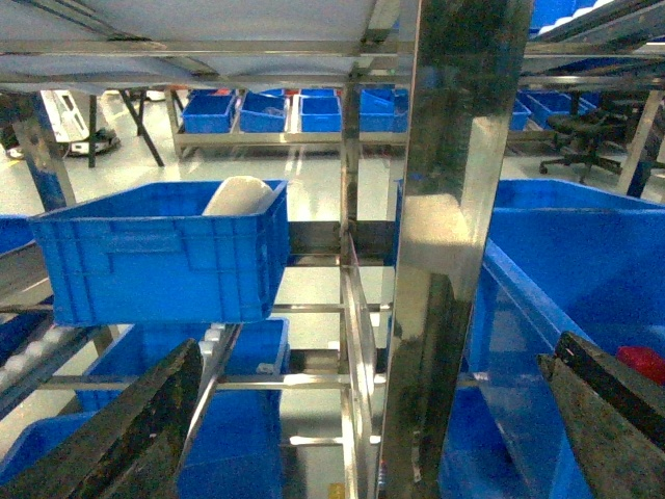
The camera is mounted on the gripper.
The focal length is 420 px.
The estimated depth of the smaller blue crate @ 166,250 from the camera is 0.568 m.
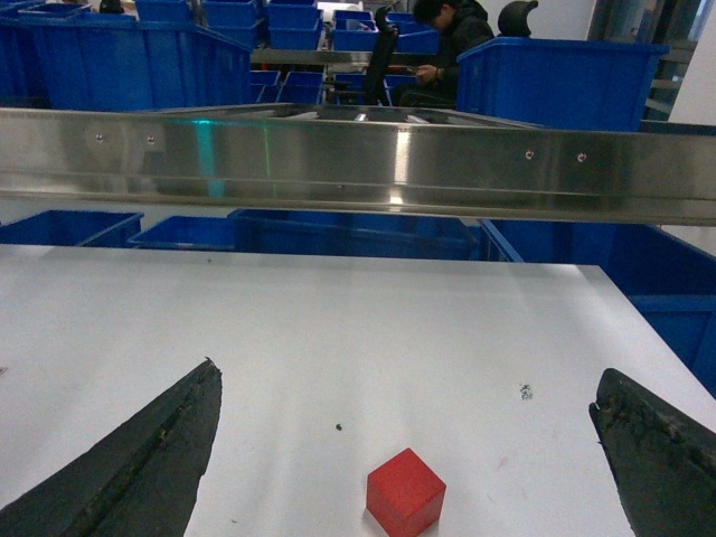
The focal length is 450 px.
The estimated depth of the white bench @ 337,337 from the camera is 0.443 m.
